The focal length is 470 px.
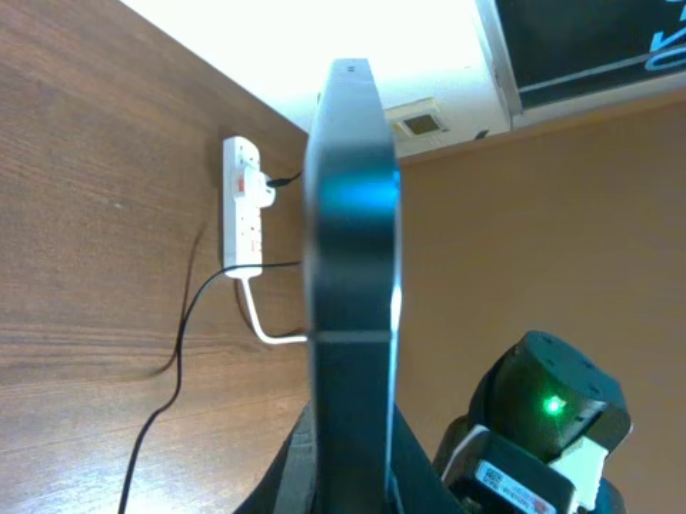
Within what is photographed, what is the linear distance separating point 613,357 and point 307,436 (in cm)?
93.0

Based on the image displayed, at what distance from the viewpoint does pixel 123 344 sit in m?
0.500

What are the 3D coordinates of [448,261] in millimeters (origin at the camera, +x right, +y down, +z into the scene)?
(232, 11, 1019)

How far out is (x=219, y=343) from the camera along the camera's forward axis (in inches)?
24.79

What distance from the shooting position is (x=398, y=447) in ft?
0.232

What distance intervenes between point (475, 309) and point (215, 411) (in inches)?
23.10

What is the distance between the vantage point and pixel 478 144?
1.019 meters

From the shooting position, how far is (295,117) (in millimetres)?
872

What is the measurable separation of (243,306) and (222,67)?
14.19 inches

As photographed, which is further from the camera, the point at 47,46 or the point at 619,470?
the point at 619,470

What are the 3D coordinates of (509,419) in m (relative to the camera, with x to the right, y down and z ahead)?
(0.093, 0.090, 0.255)

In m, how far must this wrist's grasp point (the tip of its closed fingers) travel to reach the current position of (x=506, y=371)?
0.196

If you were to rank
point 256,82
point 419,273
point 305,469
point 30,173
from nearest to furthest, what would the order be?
point 305,469, point 30,173, point 256,82, point 419,273

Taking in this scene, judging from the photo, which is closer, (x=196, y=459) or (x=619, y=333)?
(x=196, y=459)

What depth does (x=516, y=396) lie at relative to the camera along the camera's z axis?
0.834 feet

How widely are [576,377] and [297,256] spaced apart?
630 millimetres

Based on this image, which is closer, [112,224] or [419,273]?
[112,224]

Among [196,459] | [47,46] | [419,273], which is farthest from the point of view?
[419,273]

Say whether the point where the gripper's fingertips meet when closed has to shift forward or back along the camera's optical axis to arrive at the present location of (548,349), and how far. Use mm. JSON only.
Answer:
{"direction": "forward", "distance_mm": 173}

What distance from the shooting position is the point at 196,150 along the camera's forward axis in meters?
0.640

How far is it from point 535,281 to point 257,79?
0.648 metres

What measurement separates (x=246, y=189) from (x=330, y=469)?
2.009 feet

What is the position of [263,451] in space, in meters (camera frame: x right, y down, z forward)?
(-0.116, 0.287, 0.683)

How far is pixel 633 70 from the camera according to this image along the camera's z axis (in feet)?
2.788

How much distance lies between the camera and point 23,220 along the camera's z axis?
0.425 metres

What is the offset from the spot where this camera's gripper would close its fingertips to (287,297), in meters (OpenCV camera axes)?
(-0.095, 0.036, 0.700)

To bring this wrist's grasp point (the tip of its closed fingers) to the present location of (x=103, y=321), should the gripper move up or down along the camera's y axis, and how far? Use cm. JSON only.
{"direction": "down", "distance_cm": 3.3}
